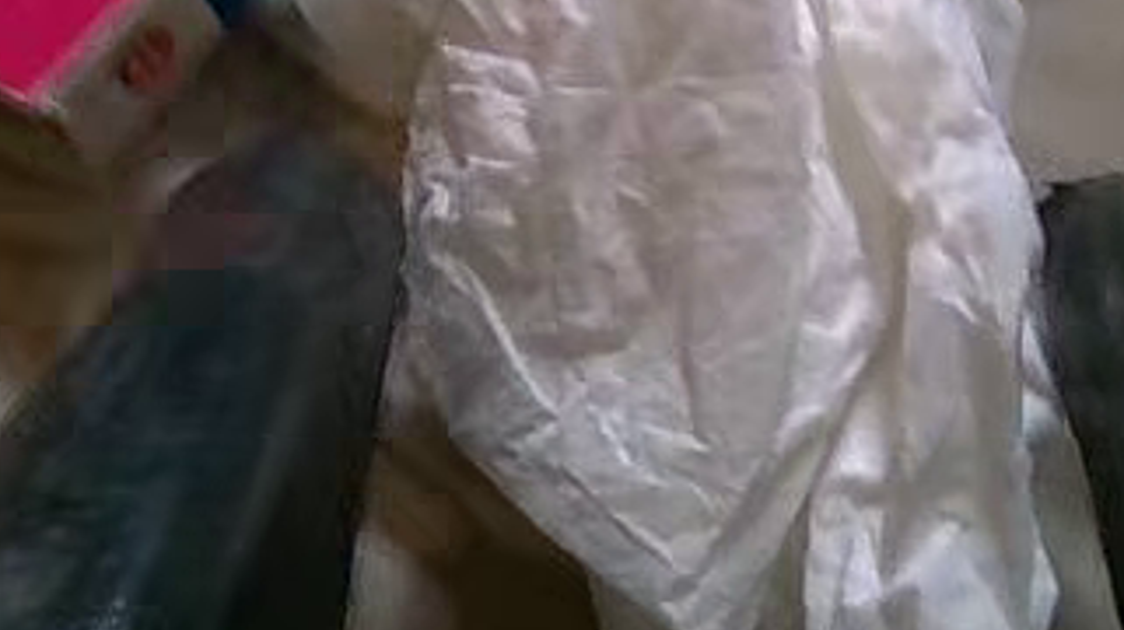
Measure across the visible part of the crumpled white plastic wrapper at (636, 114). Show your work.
Real span ≈ 4.7 cm
Endpoints: (406, 119), (1011, 107)
Span in pixels = √((1011 - 406)² + (119 - 107)²) = 605 px
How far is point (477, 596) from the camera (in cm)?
12.1
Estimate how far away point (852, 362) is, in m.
0.093
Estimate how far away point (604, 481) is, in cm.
9.3
